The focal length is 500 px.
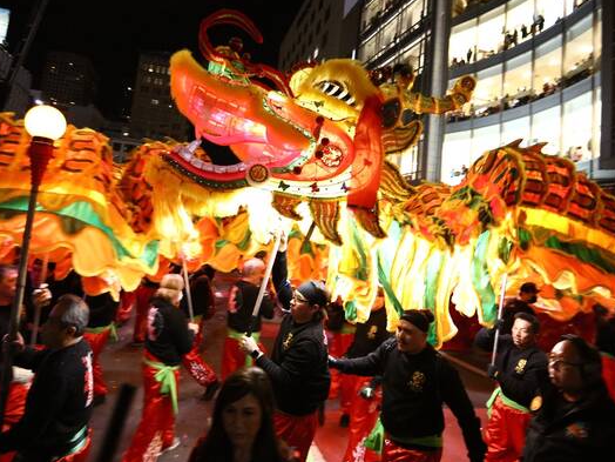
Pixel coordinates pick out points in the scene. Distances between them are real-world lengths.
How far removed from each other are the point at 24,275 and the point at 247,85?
2.48 meters

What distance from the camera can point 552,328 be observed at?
8585 mm

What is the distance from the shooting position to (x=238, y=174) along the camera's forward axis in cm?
447

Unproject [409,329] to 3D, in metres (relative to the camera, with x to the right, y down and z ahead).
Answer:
(0.68, 0.66, 3.50)

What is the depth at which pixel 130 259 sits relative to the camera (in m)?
4.21

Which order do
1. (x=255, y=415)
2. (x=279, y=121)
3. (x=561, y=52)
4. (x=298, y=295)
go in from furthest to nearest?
(x=561, y=52) > (x=279, y=121) > (x=298, y=295) > (x=255, y=415)

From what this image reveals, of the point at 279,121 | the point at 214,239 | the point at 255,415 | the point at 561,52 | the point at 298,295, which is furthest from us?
the point at 561,52

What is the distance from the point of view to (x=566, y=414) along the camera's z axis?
8.80 ft

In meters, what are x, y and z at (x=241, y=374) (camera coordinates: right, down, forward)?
(-0.27, 0.58, 2.07)

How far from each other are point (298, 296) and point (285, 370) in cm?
53

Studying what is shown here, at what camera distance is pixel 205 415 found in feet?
20.6

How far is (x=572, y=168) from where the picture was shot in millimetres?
4931

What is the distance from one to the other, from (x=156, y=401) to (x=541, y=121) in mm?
17849

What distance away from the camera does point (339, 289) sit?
5203 millimetres

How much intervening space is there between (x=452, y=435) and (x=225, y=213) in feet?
13.0

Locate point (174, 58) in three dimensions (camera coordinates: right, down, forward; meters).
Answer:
(-1.17, -1.52, 4.21)

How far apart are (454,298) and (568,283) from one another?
1.77 meters

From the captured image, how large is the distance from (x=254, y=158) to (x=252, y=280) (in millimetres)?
2562

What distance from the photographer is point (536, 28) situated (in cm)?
1910

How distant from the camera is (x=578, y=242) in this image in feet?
17.3

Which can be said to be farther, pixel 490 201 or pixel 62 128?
pixel 490 201

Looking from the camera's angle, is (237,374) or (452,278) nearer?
(237,374)

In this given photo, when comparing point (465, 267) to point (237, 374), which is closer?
point (237, 374)
